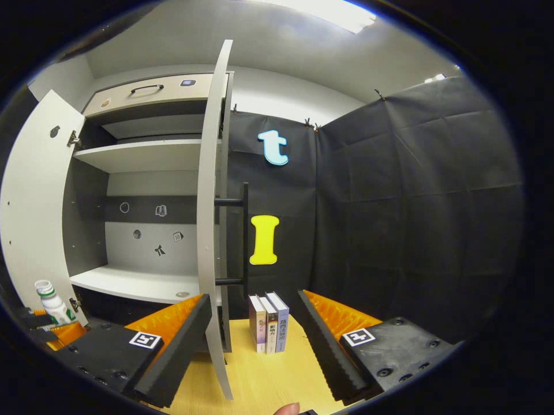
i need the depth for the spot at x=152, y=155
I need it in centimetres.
Around 44.5cm.
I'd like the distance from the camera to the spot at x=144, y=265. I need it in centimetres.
56.2cm.
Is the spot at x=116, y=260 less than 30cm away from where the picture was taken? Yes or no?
No.
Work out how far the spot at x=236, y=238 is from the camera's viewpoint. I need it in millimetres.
About 994mm.
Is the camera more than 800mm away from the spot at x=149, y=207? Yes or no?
No.
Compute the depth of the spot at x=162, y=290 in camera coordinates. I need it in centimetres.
Close to 39.1cm.
